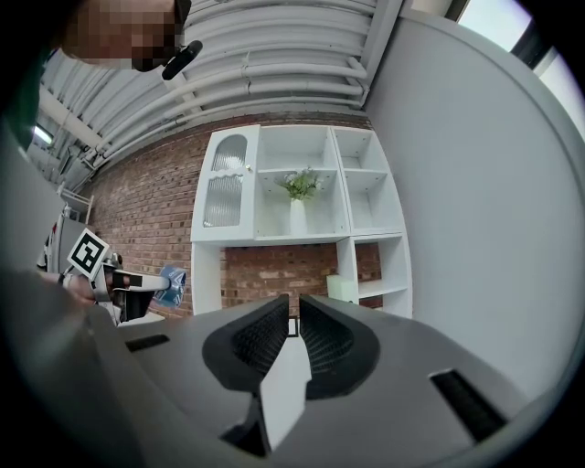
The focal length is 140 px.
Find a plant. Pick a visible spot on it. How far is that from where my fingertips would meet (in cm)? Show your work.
Where the fingertips would meet: at (285, 295), depth: about 10.7 cm
Plant: at (302, 184), depth: about 60.2 cm
Ahead = object depth - fingertip depth = 60.2 - 10.7 = 49.5 cm
Right of the fingertips: about 4.3 cm
Down from the fingertips: about -25.9 cm
Distance = sqrt(ahead^2 + right^2 + down^2) = sqrt(49.5^2 + 4.3^2 + (-25.9)^2) = 56.0 cm
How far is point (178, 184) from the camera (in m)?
0.994
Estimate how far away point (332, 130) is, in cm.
70.2
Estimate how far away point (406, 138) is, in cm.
76.1
